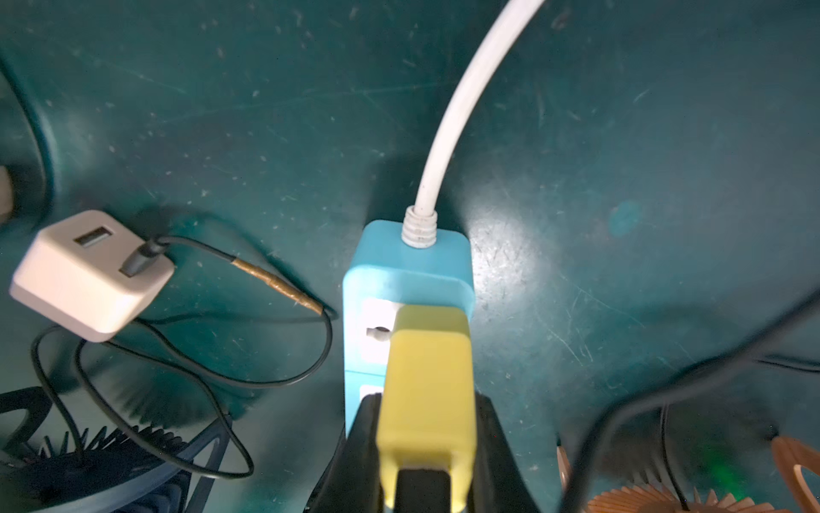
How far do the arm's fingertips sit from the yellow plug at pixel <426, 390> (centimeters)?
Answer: 1.9 centimeters
